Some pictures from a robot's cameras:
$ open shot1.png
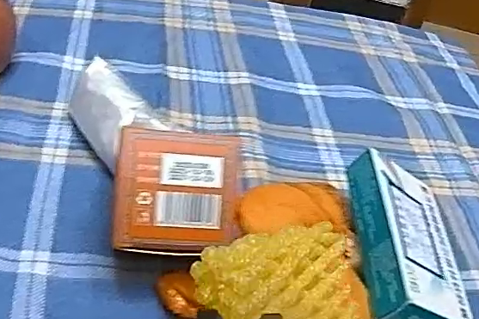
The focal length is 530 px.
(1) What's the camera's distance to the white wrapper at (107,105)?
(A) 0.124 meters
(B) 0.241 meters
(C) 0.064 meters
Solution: (B) 0.241 meters
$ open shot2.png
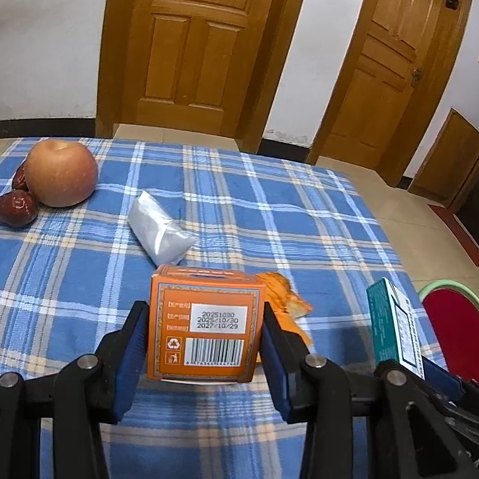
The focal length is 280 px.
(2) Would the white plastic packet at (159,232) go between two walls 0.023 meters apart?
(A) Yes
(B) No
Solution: (B) No
